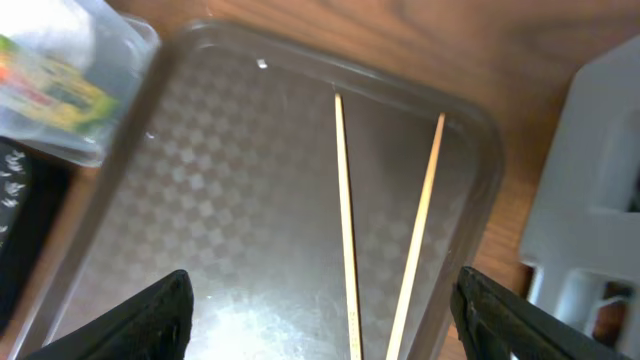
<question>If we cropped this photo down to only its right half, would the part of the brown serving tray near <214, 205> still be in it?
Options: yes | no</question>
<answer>no</answer>
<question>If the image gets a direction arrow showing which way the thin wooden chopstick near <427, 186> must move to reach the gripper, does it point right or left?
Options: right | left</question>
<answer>left</answer>
